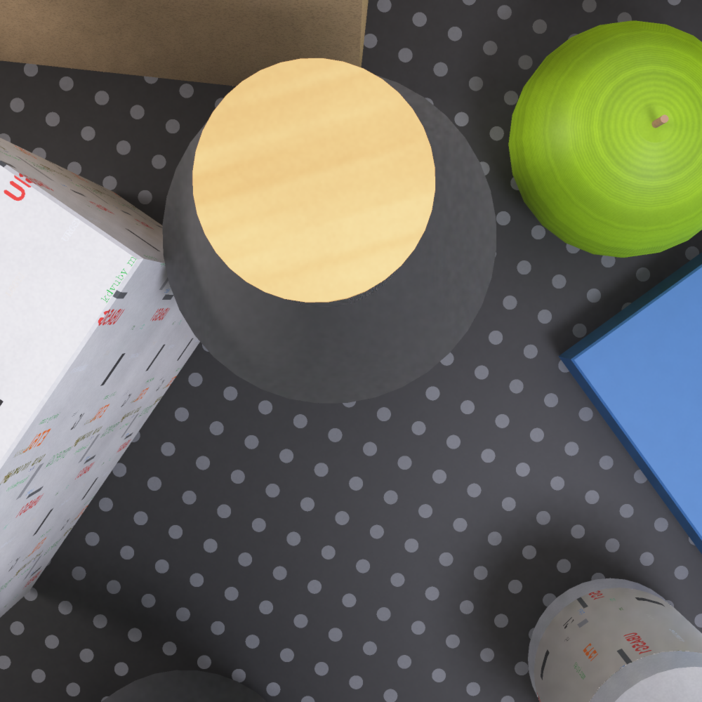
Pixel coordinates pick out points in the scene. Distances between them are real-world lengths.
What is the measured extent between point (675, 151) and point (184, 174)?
18.7cm

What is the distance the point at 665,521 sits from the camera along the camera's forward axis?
0.442 m

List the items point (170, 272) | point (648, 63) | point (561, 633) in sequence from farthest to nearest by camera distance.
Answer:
1. point (561, 633)
2. point (648, 63)
3. point (170, 272)

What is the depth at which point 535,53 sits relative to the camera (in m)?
0.434

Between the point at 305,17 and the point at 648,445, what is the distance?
0.674 ft

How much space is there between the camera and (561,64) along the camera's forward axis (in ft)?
1.234

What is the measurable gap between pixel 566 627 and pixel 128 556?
0.566ft

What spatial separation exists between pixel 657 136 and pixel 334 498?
0.186 m

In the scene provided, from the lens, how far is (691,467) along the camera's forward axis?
1.362 ft

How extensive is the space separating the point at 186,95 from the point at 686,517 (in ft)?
0.824

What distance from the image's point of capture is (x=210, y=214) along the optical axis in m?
0.137

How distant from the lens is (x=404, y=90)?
0.811 feet

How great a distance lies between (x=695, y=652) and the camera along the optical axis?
35.0 cm

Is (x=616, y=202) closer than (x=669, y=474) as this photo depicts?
Yes

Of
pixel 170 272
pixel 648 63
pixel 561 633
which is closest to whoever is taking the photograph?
pixel 170 272

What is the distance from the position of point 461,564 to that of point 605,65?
199 mm

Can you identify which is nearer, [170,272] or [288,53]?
[170,272]

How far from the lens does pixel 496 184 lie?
436mm

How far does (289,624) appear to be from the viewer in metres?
0.443

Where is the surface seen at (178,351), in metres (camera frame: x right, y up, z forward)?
(-0.061, 0.000, 0.391)

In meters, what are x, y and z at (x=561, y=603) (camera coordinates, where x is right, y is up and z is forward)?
(0.083, -0.099, 0.434)

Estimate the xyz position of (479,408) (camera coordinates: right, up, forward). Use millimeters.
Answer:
(51, -23, 440)

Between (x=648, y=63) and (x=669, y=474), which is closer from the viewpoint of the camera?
(x=648, y=63)
